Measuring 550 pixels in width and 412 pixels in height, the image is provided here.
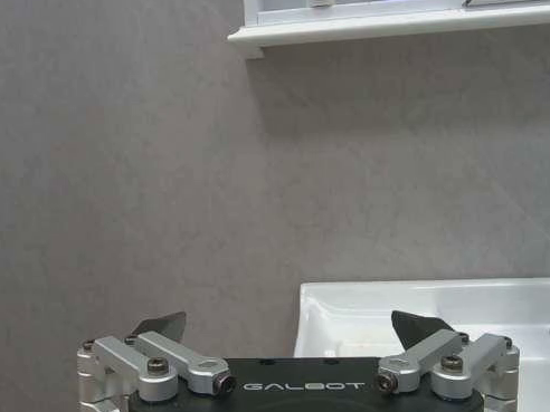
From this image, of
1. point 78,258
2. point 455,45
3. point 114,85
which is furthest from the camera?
point 78,258

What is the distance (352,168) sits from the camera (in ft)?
2.294

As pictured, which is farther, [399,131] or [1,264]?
[1,264]

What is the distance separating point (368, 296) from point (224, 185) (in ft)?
0.968

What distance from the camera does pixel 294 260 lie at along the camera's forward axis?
29.00 inches

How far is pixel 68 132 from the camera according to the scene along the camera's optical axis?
737mm

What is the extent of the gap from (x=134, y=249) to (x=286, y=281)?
0.272m

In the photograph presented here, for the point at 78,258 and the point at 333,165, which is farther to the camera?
the point at 78,258

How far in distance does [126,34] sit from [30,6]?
0.548 ft

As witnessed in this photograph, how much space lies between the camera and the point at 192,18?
68.6 centimetres

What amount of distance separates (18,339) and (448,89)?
0.884 metres

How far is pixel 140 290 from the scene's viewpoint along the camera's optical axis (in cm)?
77.8

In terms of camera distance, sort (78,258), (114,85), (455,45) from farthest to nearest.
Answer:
(78,258) > (114,85) > (455,45)

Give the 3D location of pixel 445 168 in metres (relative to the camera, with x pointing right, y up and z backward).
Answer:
(0.264, 0.058, -0.685)

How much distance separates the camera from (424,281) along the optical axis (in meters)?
0.708

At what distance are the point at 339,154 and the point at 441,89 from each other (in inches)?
7.00

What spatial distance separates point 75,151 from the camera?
74.2 cm

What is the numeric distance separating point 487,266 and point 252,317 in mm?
399

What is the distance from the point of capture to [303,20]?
22.83 inches

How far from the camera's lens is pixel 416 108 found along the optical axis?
67.4cm

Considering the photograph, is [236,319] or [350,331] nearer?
[350,331]

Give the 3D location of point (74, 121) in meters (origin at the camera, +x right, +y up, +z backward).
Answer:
(-0.337, 0.143, -0.732)

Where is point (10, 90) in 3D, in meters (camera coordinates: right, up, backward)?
(-0.447, 0.195, -0.733)
